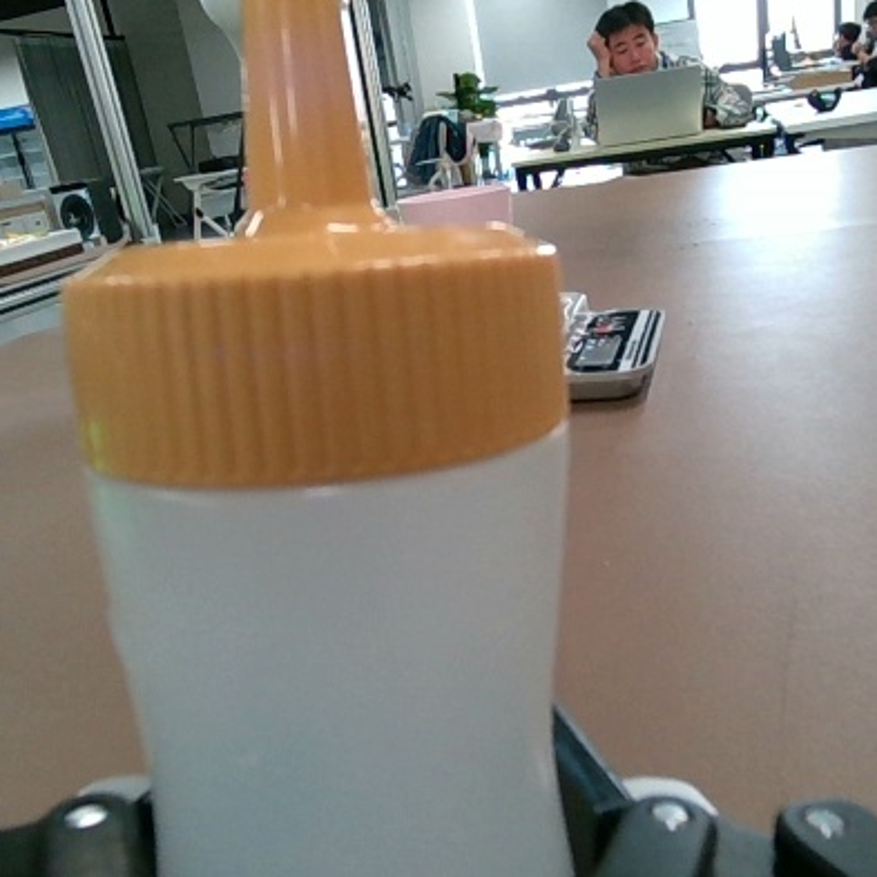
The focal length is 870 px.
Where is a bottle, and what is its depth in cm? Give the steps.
Location: (322, 614)
Opposite edges: (77, 415), (568, 411)
Apparent size = √((568 − 77)² + (415 − 411)²) = 491 px
Real size ≈ 4.7 cm
Depth = focal length × real size / apparent size = 870 × 4.7 / 491 = 8.3 cm
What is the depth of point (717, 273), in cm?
78.4
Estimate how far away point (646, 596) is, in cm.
30.9
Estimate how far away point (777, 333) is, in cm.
58.6
